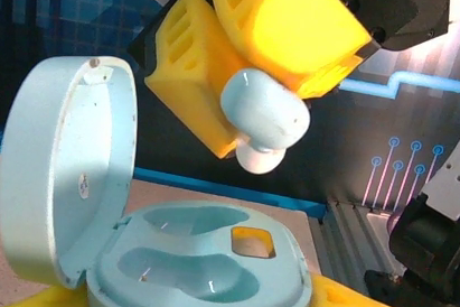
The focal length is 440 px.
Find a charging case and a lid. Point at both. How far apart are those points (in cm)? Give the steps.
Charging case: pixel (198, 287), depth ≈ 7.4 cm
Lid: pixel (62, 203), depth ≈ 8.0 cm
Gap in the image plane ≈ 2.8 cm
Depth gap = 8.0 - 7.4 = 0.6 cm
Distance = √(gap in the image plane² + depth gap²) = √(2.8² + 0.6²) = 2.9 cm
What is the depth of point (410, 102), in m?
0.70
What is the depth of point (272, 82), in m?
0.10
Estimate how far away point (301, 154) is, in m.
0.75
